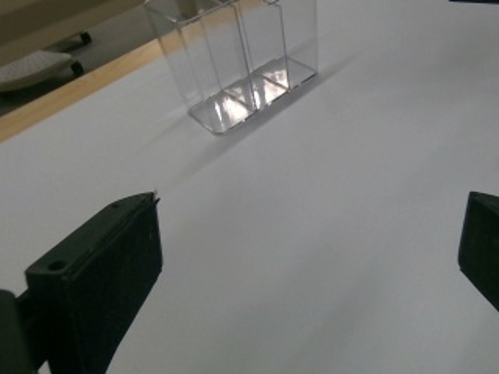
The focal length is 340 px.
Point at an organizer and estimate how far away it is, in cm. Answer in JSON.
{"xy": [239, 45], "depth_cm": 25.6}
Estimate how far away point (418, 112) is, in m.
0.281
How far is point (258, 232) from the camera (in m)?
0.226
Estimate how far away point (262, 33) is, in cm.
26.4
